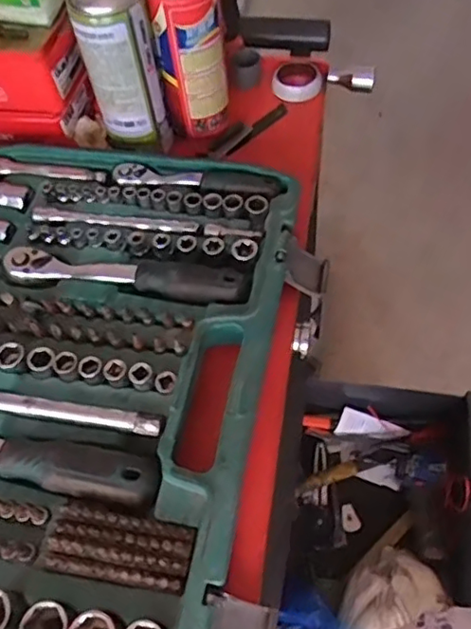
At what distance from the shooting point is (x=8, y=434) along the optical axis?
0.424 m

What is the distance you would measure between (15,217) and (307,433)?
0.853 metres

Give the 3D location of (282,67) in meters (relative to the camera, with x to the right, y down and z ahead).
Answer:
(0.054, -0.274, 0.672)

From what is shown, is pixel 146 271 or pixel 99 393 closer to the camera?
pixel 99 393

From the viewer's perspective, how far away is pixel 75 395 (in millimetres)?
442

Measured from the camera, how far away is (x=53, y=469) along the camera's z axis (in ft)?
1.287

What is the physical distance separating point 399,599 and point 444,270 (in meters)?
1.250

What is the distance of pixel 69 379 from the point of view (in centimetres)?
44.5

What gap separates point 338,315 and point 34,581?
1.499 meters

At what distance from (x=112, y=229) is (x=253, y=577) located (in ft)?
0.996

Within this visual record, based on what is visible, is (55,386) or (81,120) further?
(81,120)

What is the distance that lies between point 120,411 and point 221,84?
0.345 metres

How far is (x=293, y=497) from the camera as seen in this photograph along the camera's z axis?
3.890 feet

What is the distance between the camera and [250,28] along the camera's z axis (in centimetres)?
72.0

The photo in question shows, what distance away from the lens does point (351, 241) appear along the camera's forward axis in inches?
77.03

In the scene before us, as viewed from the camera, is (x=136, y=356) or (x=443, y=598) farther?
(x=443, y=598)

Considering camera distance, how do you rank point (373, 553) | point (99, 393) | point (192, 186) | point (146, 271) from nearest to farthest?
point (99, 393)
point (146, 271)
point (192, 186)
point (373, 553)

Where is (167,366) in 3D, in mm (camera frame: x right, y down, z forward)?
(-51, 40, 449)

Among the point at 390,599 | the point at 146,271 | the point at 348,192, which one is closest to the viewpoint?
the point at 146,271

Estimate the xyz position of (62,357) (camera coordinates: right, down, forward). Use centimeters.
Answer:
(-12.8, 3.2, 44.2)

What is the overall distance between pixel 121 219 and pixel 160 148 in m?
0.122

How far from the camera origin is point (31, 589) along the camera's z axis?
14.63 inches

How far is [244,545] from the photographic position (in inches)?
15.72
